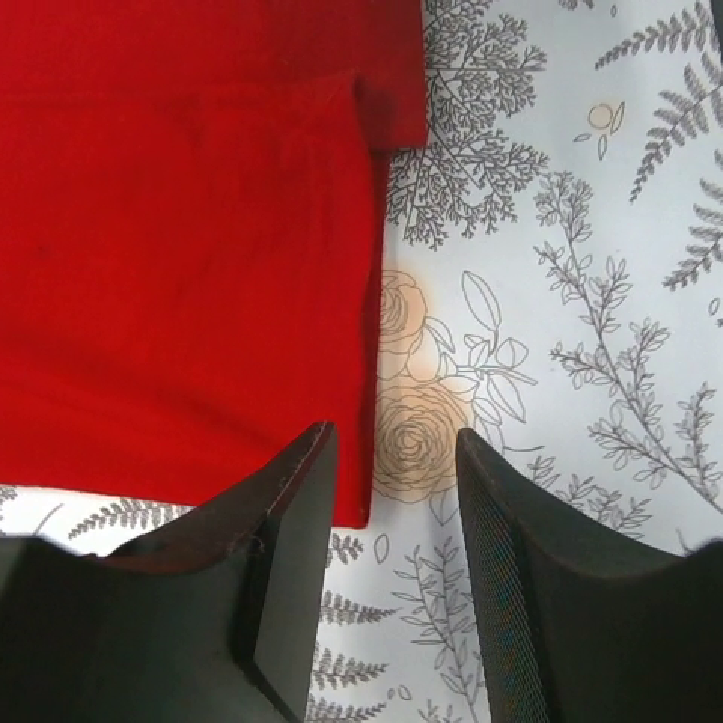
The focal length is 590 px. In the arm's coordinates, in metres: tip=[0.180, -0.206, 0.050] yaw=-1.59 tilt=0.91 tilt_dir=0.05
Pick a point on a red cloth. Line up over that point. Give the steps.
Red cloth: at (80, 377)
Going straight down, the gripper lands at: (405, 427)
Gap right in the image ≈ -0.107 m
Gap up in the image ≈ 0.016 m
Image right, in the arm's axes = (cos(yaw), sin(yaw)) = (cos(-1.59), sin(-1.59)) = (-0.019, -1.000)
Image up, in the arm's axes = (-sin(yaw), cos(yaw)) = (1.000, -0.019)
Move = gap right × image right + gap up × image up = -0.107 × (-0.019, -1.000) + 0.016 × (1.000, -0.019) = (0.018, 0.107) m
Target = tip + move = (0.180, -0.206) + (0.018, 0.107) = (0.198, -0.099) m
Distance to move = √(0.018² + 0.107²) = 0.109 m
Lined up before the move (within 0.02 m)? 0.109 ≥ 0.02, so no
